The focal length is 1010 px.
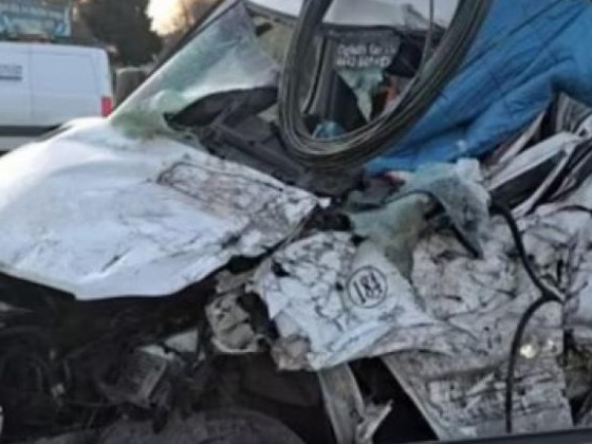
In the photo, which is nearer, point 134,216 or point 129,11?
point 134,216

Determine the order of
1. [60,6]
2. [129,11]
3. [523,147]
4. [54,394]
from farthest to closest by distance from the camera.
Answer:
[129,11] → [60,6] → [523,147] → [54,394]

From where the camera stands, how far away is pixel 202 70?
4422mm

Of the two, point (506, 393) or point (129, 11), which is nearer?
point (506, 393)

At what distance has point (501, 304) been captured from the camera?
10.6ft

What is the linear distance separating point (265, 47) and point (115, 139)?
940 mm

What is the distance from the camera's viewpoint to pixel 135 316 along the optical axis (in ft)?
10.1

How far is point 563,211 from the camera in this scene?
11.2 feet

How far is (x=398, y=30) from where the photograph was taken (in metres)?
4.03

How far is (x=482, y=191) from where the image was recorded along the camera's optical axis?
10.9ft

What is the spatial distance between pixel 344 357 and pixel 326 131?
1243 millimetres

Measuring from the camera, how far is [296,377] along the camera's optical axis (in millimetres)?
3092

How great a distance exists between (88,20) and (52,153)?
122 feet

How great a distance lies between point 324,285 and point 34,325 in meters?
0.84

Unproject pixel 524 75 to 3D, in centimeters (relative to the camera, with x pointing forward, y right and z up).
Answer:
(374, 86, 55)

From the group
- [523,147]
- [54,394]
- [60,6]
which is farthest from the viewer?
[60,6]

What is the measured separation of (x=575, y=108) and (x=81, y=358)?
6.45ft

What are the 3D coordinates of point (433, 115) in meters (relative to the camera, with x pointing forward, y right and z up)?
(3.68, 0.51, 0.39)

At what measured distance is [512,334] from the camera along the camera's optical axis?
3.24m

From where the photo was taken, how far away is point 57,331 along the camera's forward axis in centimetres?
303

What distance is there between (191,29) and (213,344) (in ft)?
7.68

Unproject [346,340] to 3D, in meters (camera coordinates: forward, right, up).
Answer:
(2.96, 0.15, -0.35)

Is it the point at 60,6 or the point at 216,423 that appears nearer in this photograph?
the point at 216,423
